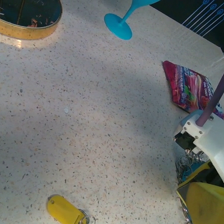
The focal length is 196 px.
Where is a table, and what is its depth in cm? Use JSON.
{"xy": [76, 115], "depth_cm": 27.4}
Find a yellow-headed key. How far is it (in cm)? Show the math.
Location: (66, 213)
Edges: (60, 223), (73, 205)
Size in pixels = √((73 − 60)² + (223 − 205)²) = 22 px
True size ≈ 2.2 cm
Distance from the camera = focal length × true size ÷ size in pixels = 196 × 2.2 ÷ 22 = 19.6 cm
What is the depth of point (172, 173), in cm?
31.9
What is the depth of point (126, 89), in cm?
35.4
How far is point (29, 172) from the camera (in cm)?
21.1
